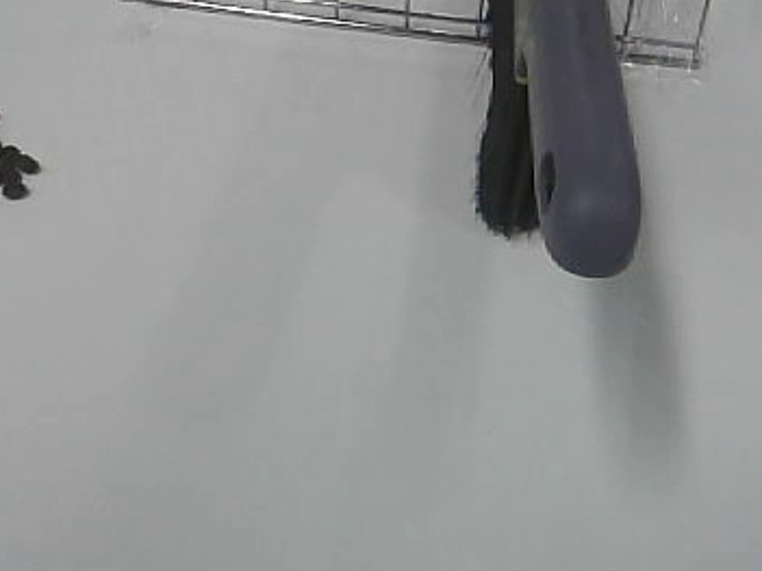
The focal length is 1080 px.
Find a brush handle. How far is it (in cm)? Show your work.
Pixel: (582, 135)
Opposite edges: (533, 122), (625, 110)
Apparent size = √((625 - 533)² + (122 - 110)²) = 93 px
Physical size ≈ 2.8 cm
Distance = focal length × physical size / apparent size = 1080 × 2.8 / 93 = 32.5 cm
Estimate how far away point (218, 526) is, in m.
0.394
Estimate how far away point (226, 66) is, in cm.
53.6
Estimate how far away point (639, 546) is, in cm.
39.6
